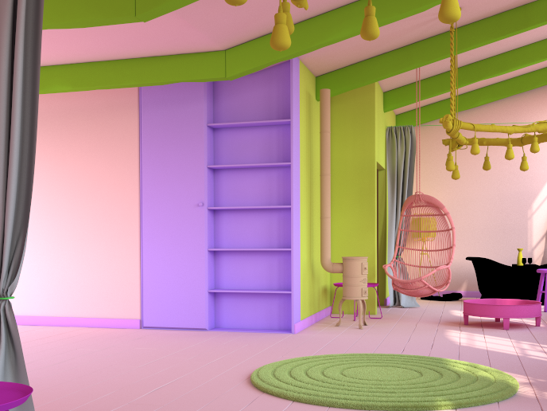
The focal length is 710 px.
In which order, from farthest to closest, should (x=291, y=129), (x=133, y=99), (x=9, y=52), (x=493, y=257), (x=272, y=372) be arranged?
(x=493, y=257) > (x=133, y=99) > (x=291, y=129) > (x=272, y=372) > (x=9, y=52)

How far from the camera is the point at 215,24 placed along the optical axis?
647 cm

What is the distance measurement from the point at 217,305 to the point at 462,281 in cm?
589

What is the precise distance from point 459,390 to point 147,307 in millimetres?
4464

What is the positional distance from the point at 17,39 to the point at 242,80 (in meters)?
4.91

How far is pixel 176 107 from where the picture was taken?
26.6ft

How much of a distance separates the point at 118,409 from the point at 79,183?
184 inches

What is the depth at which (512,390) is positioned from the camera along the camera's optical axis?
4611 mm

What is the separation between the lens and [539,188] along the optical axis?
40.2 ft

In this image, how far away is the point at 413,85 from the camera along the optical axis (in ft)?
35.0

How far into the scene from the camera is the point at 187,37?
6.72 meters

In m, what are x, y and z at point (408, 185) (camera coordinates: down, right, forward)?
(-0.29, 2.08, 11.01)

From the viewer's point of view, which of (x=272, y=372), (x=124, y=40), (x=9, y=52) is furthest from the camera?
(x=124, y=40)

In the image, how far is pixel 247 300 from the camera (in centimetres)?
806

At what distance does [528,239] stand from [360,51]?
560 centimetres

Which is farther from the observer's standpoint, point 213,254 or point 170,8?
point 213,254

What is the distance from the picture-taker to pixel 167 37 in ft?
22.0

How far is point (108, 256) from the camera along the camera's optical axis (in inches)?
326

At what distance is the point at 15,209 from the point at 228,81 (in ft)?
16.6

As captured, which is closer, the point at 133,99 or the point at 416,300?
the point at 133,99

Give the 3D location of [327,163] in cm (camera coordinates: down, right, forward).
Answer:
(-49, 63, 843)

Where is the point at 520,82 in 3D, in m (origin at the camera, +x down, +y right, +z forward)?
(-2.07, 4.17, 12.24)
